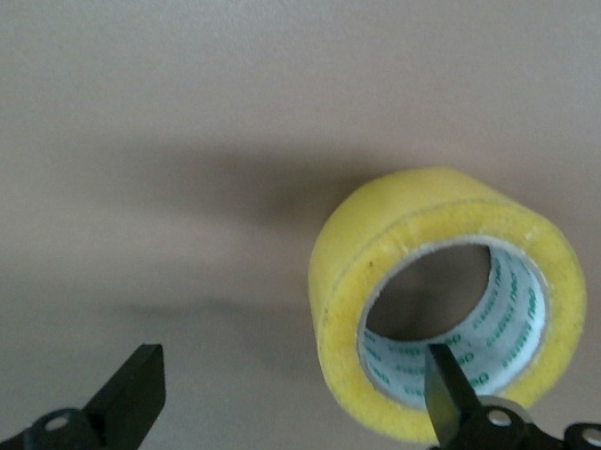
[request] In this wrist-cam shot, is the tape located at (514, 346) on the left or the right side of the fingers?
[reply] Right.
[request] What is the distance between the camera and the tape?
[reply] 18.7cm.
